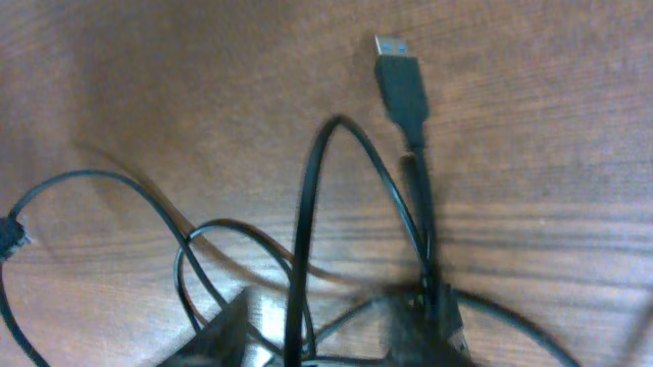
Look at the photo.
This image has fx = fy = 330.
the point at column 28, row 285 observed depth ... 30.3 cm
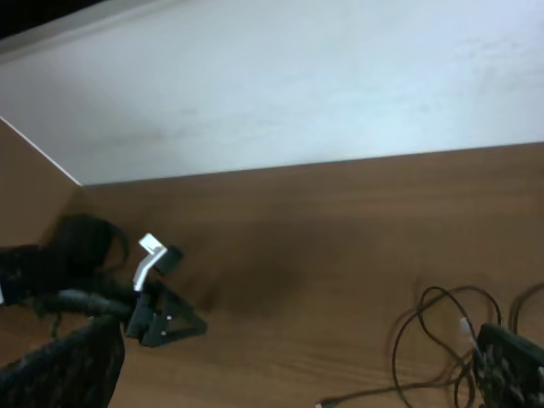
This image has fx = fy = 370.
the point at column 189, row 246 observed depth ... 75.6 cm
